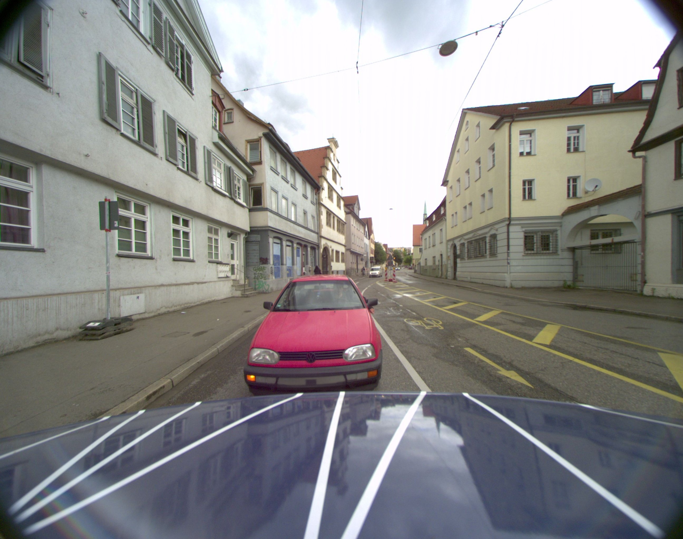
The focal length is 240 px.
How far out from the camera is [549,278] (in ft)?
49.8

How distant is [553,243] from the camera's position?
15.4 metres

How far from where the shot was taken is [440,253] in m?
30.4

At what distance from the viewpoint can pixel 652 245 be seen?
10261 mm

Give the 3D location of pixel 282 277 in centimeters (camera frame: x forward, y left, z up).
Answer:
(1608, 404, -36)

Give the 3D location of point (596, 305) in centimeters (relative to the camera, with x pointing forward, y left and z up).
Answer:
(935, -987, -131)

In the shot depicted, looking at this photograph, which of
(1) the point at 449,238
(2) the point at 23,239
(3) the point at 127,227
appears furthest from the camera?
(1) the point at 449,238

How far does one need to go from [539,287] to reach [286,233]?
659 inches

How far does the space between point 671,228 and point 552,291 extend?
5349 mm

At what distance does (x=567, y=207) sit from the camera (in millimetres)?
14867

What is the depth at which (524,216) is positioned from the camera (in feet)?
50.0

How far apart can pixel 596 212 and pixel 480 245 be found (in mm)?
7706

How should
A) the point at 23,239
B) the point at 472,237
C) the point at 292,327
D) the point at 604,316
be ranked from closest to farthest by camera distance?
1. the point at 292,327
2. the point at 23,239
3. the point at 604,316
4. the point at 472,237

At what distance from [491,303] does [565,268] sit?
27.8 ft

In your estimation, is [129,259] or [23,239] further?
[129,259]

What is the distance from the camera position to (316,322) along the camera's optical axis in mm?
3378

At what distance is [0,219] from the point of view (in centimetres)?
436

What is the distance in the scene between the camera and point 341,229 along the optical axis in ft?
105

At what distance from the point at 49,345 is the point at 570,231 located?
72.7ft

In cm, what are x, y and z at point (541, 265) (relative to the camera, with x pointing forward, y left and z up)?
(1532, -1269, 42)

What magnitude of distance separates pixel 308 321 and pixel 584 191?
1982 centimetres

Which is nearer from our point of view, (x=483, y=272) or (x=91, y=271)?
(x=91, y=271)
